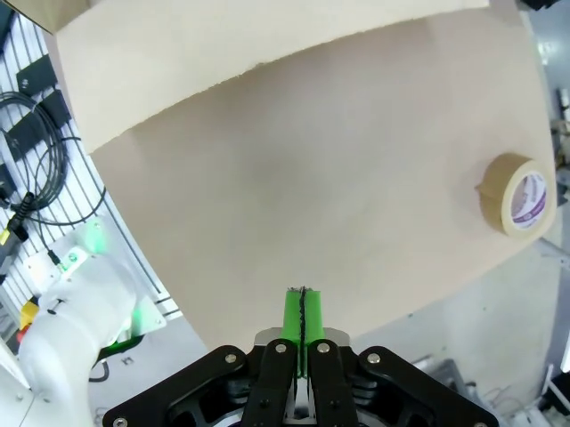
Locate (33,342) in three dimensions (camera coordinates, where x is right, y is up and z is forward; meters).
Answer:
(-0.335, -0.161, 0.313)

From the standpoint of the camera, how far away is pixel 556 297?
1.705 meters

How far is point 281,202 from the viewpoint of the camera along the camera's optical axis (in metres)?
0.366

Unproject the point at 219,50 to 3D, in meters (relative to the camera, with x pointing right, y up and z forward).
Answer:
(-0.042, 0.109, 0.183)

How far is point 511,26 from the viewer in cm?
30.5

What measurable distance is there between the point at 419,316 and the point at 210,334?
1464mm

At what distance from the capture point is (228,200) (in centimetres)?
36.0

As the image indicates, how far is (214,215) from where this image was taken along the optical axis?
36.5 centimetres

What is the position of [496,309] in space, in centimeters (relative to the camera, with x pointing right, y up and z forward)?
(129.7, -53.6, 164.0)

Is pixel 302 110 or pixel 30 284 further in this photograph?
pixel 30 284

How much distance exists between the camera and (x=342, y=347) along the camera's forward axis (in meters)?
0.106

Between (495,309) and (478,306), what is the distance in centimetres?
16.6

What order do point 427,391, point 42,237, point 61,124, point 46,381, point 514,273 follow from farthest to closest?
point 514,273 → point 42,237 → point 61,124 → point 46,381 → point 427,391

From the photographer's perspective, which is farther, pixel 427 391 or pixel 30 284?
pixel 30 284

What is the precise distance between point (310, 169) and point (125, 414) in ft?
1.035

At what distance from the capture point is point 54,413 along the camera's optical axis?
25.6 centimetres

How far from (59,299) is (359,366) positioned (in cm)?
46.9

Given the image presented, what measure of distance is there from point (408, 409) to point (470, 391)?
257.8 centimetres

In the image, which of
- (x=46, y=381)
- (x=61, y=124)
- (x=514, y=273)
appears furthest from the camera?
(x=514, y=273)

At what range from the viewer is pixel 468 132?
0.354 m

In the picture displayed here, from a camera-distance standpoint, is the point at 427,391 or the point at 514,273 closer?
the point at 427,391

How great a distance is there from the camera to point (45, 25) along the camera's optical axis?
0.182 m

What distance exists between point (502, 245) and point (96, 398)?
2072 millimetres
